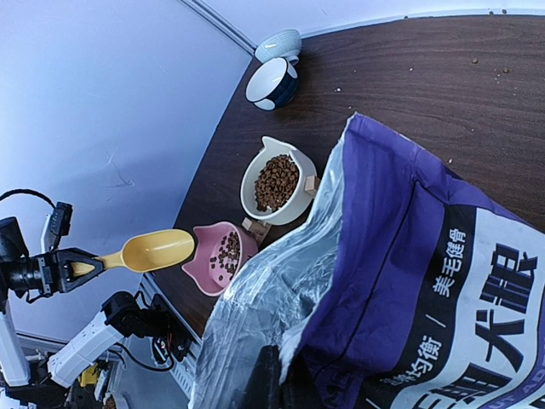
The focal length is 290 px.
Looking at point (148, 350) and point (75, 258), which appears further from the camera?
point (148, 350)

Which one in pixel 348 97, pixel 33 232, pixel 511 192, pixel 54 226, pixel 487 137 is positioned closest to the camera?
pixel 511 192

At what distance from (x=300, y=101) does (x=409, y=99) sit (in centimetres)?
22.9

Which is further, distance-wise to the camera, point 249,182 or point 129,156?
point 129,156

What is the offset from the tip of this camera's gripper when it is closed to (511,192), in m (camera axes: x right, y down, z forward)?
(0.263, -0.065, 0.159)

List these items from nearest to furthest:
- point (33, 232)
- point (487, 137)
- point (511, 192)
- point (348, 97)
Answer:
point (511, 192) → point (487, 137) → point (348, 97) → point (33, 232)

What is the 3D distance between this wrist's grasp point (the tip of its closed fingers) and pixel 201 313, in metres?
0.486

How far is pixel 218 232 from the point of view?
50.8cm

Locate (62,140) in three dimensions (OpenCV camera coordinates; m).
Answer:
(-0.499, -0.146, 0.535)

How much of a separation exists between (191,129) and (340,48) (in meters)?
0.444

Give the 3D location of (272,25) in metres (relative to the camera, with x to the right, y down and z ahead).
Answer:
(-0.012, -0.471, 0.669)

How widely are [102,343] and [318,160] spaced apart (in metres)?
0.538

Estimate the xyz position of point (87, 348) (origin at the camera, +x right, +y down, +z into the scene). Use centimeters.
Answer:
(-37.2, 28.7, 43.2)

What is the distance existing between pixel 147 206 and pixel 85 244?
7.78 inches

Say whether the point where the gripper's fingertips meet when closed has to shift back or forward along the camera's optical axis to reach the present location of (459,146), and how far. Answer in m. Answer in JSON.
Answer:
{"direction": "forward", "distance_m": 0.219}

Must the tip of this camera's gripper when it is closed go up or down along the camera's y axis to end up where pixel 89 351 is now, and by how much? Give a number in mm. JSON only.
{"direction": "down", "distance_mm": 239}

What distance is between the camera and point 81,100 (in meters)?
0.543

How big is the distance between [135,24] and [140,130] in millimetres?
286

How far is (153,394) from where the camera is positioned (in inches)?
21.34

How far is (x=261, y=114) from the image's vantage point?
24.48 inches

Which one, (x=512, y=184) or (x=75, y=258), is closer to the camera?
(x=512, y=184)

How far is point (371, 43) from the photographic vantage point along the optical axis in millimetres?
472

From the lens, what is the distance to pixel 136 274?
73.9 cm

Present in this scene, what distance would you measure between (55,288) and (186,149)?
19.88 inches

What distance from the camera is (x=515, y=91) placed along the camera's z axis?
0.884ft

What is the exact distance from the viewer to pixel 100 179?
24.41 inches

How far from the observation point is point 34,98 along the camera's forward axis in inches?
18.23
